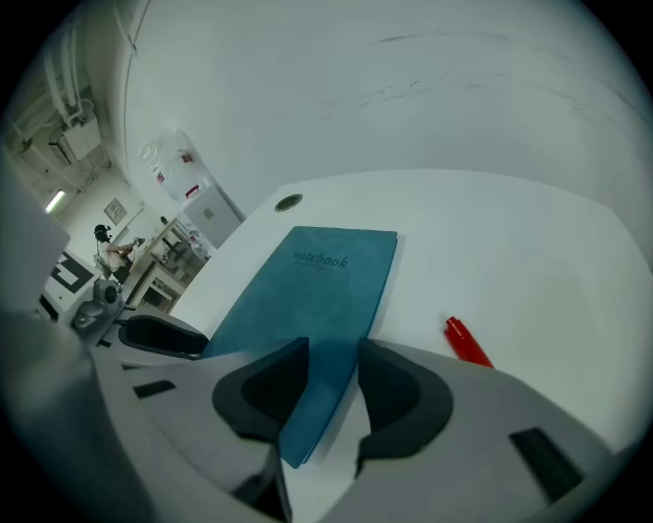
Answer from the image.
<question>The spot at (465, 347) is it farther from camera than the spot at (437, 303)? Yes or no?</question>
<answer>No</answer>
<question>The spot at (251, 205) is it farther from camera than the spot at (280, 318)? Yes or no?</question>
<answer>Yes</answer>
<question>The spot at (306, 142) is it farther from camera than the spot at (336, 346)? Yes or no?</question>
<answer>Yes</answer>
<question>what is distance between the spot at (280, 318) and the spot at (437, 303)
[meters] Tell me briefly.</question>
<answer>Approximately 0.137 metres.</answer>
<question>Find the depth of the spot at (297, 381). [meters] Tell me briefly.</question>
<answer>Somewhere near 0.085 metres.</answer>
